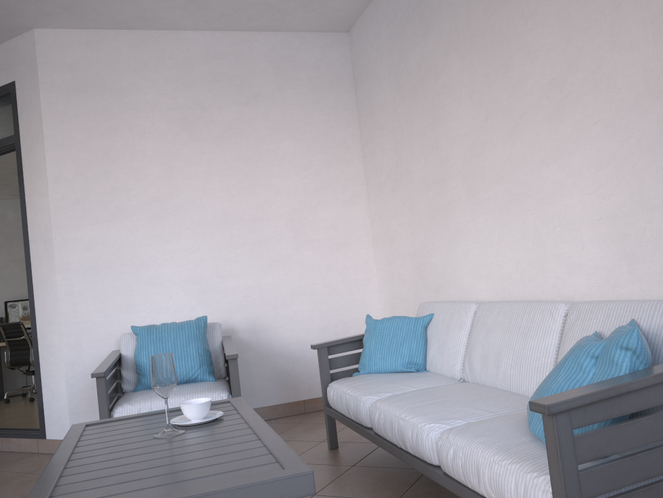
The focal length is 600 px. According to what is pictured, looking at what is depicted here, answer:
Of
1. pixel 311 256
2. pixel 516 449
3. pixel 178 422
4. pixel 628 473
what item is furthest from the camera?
pixel 311 256

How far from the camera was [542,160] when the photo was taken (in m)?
2.65

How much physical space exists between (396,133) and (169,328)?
77.9 inches

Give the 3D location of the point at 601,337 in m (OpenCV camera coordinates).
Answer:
(0.92, 0.30, 2.05)

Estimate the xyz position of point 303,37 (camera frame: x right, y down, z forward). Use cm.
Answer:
(-22, -165, 468)

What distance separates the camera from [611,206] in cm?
229

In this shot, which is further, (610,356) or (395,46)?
(395,46)

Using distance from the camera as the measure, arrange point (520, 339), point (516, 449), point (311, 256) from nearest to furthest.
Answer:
1. point (516, 449)
2. point (520, 339)
3. point (311, 256)

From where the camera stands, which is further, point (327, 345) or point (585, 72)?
point (327, 345)

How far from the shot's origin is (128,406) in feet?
10.9

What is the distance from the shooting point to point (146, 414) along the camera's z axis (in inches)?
99.9

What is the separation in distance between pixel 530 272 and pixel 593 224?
0.48 metres

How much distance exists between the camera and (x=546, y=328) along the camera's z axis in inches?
93.2

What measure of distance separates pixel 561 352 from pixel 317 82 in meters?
3.12

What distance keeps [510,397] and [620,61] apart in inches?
52.1

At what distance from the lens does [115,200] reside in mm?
4170

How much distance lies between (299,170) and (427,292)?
4.66 feet

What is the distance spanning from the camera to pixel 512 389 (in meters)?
2.46

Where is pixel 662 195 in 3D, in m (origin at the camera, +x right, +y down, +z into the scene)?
(1.14, -0.18, 2.06)

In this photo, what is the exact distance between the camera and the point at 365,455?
3.20 m

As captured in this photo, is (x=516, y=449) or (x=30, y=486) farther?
(x=30, y=486)

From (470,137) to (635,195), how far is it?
116 cm

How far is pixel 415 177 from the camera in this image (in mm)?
3878
